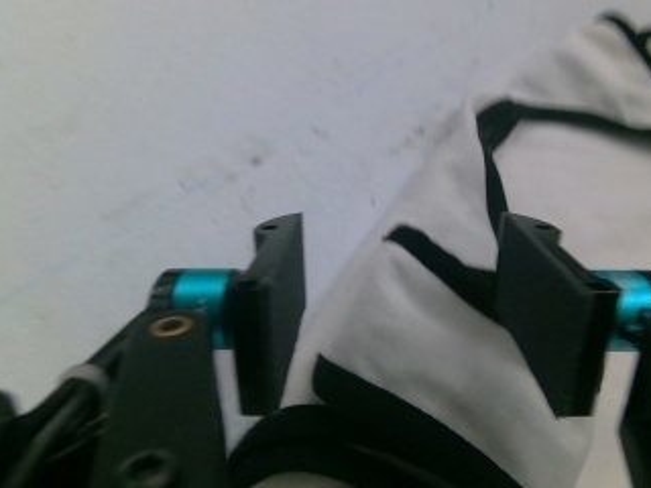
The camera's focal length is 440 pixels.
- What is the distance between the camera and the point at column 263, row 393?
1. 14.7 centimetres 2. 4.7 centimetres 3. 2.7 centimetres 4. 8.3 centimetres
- 4
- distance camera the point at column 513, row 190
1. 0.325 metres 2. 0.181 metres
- 2
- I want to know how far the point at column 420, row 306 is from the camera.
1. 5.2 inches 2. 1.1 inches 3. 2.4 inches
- 1
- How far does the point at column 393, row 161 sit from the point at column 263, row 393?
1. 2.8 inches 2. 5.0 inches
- 2
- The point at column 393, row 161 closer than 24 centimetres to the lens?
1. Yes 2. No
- 1
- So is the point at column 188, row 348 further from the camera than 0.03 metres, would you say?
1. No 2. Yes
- 2
